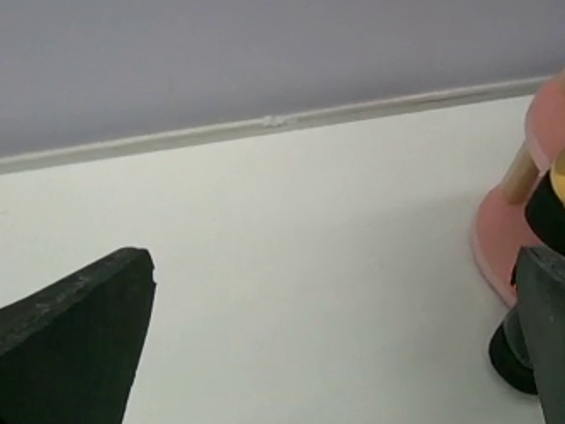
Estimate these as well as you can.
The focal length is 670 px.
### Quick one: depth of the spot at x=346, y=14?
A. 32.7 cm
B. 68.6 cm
B.

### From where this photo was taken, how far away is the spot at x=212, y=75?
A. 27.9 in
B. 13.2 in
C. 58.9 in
A.

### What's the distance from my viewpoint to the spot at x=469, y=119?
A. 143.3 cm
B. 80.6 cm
B.

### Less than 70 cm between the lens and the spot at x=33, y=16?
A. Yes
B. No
A.

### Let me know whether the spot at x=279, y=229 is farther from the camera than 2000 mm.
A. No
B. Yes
A.

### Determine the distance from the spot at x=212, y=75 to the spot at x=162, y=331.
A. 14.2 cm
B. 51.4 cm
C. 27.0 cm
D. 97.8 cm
C.

